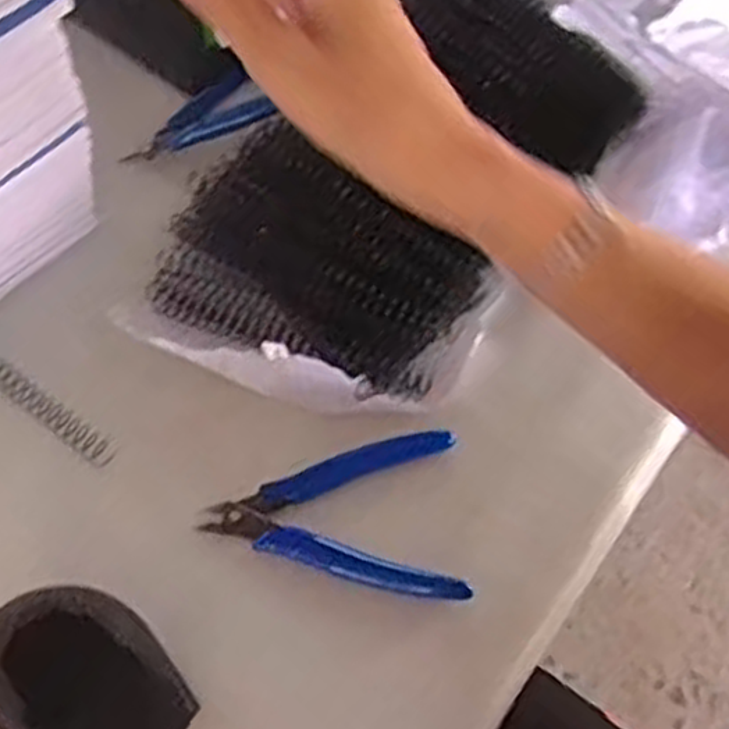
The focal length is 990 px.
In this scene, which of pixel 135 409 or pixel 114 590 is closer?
pixel 114 590

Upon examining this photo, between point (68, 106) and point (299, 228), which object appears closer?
point (68, 106)

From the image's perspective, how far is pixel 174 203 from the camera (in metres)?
0.540

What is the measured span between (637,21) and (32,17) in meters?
0.321

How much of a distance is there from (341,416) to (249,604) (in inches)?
3.93

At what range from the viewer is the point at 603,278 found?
0.352m

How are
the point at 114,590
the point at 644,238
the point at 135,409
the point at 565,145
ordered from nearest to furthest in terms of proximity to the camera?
the point at 644,238 < the point at 114,590 < the point at 135,409 < the point at 565,145

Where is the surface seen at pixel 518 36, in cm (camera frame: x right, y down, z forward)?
(9.0, -19.2, 56.9)

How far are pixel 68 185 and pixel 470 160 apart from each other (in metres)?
0.252

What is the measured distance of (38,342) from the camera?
50.1 centimetres

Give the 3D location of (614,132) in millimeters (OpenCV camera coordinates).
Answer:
(144, -134, 571)

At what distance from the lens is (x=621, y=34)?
0.545m

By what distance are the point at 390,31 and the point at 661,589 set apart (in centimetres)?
109.3

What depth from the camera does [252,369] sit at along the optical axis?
498mm

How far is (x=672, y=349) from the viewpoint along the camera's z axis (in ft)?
1.239

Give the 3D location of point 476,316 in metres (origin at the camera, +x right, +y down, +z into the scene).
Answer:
(0.056, -0.025, 0.505)

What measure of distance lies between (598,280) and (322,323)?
18.6 cm

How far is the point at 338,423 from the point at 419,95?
0.207 metres

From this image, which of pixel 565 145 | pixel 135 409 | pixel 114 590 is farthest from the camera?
pixel 565 145

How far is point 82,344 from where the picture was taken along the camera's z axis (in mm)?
502

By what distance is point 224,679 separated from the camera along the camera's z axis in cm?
42.4

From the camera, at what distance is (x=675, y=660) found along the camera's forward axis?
4.085 ft
